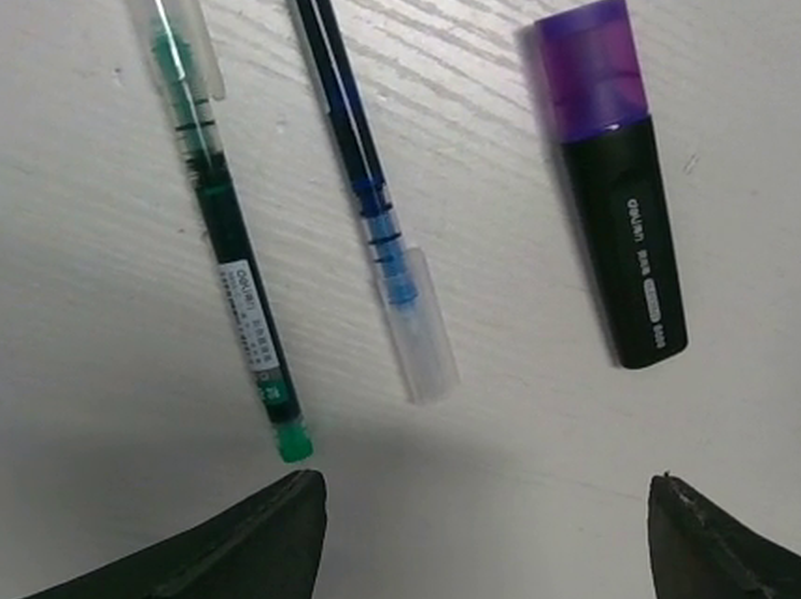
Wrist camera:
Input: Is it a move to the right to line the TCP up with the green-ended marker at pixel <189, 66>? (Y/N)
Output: N
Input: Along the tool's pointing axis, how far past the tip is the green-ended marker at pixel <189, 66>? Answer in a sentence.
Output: The gripper's remaining advance to be level with the green-ended marker at pixel <189, 66> is 90 millimetres.
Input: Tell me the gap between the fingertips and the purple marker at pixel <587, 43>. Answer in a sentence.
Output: Right now, the purple marker at pixel <587, 43> is 124 millimetres from the gripper tips.
